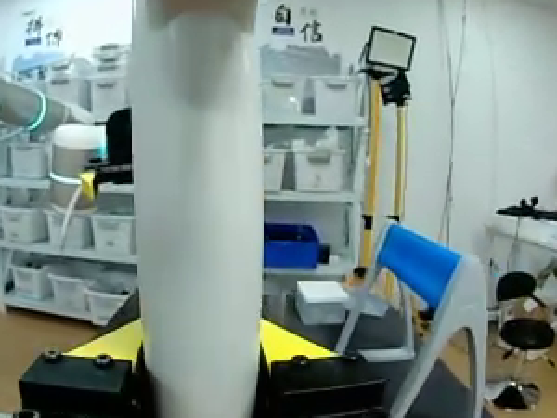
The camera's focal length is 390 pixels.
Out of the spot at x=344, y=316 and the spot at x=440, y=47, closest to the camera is the spot at x=344, y=316.
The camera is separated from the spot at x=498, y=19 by 269 centimeters.
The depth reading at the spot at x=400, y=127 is 230 centimeters.
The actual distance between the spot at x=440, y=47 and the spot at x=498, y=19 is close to 74 centimeters.
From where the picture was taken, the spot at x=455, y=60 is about 268 centimeters away.
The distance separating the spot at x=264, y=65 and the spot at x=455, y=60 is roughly 151 centimeters.
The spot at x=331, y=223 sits 276 centimeters from the camera.
